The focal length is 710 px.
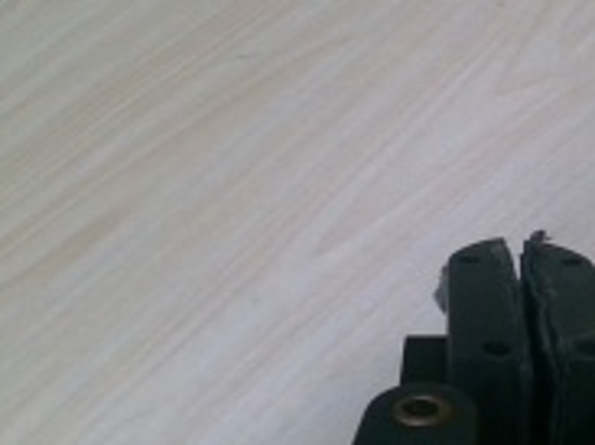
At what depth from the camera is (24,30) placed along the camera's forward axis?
28.4cm

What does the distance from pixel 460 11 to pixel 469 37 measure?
1.1 centimetres

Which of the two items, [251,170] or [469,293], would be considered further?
[251,170]

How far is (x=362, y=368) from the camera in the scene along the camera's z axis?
0.615 feet

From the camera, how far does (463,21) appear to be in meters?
0.226

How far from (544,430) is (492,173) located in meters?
0.129

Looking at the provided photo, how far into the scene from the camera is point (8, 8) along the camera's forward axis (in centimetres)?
29.2

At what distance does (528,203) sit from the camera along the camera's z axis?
7.56 inches

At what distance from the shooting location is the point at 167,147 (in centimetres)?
24.1

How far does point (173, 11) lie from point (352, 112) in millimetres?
82

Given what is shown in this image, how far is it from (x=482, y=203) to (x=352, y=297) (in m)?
0.046

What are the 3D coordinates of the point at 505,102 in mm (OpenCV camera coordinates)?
(63, -37, 208)

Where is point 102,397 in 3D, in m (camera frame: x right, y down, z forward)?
(-0.053, 0.049, 0.209)

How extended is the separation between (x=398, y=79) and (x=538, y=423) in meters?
0.159

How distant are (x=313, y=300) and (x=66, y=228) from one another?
85 mm

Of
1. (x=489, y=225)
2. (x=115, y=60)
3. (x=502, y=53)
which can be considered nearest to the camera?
(x=489, y=225)

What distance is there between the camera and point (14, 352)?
0.225 metres

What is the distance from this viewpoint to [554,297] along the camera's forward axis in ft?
0.289

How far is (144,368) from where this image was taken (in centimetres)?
20.9

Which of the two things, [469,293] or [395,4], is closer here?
[469,293]

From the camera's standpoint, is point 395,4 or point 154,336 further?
point 395,4

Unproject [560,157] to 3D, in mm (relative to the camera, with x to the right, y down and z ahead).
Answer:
(76, -19, 195)

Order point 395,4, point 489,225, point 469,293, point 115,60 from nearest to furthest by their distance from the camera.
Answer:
point 469,293 → point 489,225 → point 395,4 → point 115,60
